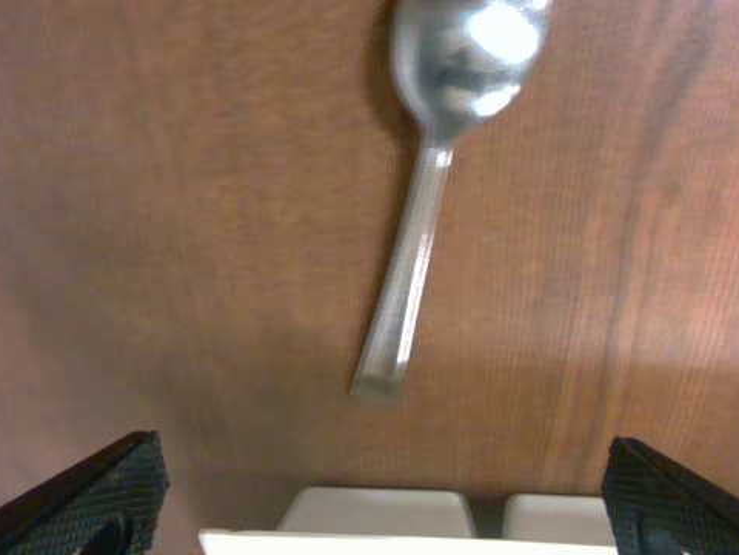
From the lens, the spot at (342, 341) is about 21.5 cm away.
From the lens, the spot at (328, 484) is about 25.6 cm away.
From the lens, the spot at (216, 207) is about 19.5 cm away.
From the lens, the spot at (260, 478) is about 26.0 cm away.
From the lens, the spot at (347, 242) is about 19.4 cm away.
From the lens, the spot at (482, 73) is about 14.6 cm away.
